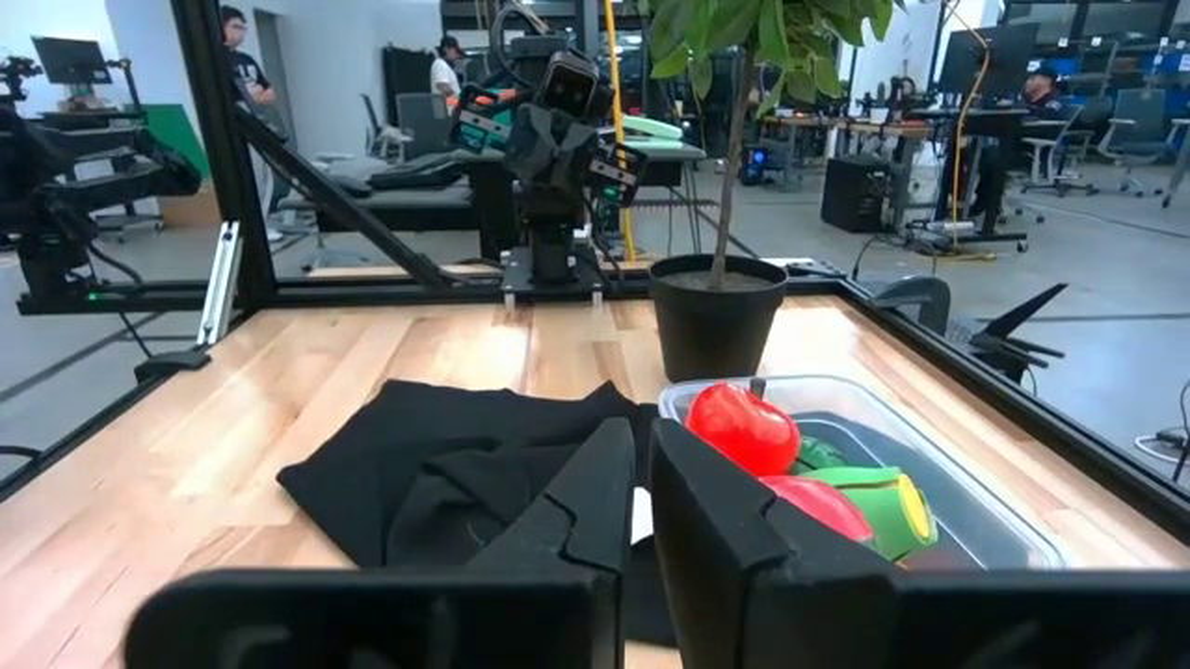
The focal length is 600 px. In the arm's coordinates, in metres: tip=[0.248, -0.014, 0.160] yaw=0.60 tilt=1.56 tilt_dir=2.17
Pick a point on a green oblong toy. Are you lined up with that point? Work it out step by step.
Green oblong toy: at (882, 491)
Spot straight below the gripper: below the picture
Error right in the picture ≈ 0.115 m
Error up in the picture ≈ 0.121 m
Picture right, in the arm's axes = (cos(yaw), sin(yaw)) = (cos(0.60), sin(0.60)) = (0.825, 0.565)
Picture up, in the arm's axes = (-sin(yaw), cos(yaw)) = (-0.565, 0.825)
Move = error right × picture right + error up × picture up = 0.115 × (0.825, 0.565) + 0.121 × (-0.565, 0.825) = (0.027, 0.165) m
Goal = tip + move = (0.248, -0.014) + (0.027, 0.165) = (0.275, 0.151) m
Length of the move = √(0.027² + 0.165²) = 0.167 m
Lined up (within 0.02 m)? 0.167 ≥ 0.02, so no
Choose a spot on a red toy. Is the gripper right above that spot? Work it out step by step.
Red toy: at (733, 419)
Spot straight below the gripper: below the picture
Error right in the picture ≈ 0.056 m
Error up in the picture ≈ 0.153 m
Picture right, in the arm's axes = (cos(yaw), sin(yaw)) = (cos(0.60), sin(0.60)) = (0.825, 0.565)
Picture up, in the arm's axes = (-sin(yaw), cos(yaw)) = (-0.565, 0.825)
Move = error right × picture right + error up × picture up = 0.056 × (0.825, 0.565) + 0.153 × (-0.565, 0.825) = (-0.040, 0.158) m
Goal = tip + move = (0.248, -0.014) + (-0.040, 0.158) = (0.208, 0.144) m
Length of the move = √((-0.040)² + 0.158²) = 0.163 m
Lined up (within 0.02 m)? 0.163 ≥ 0.02, so no
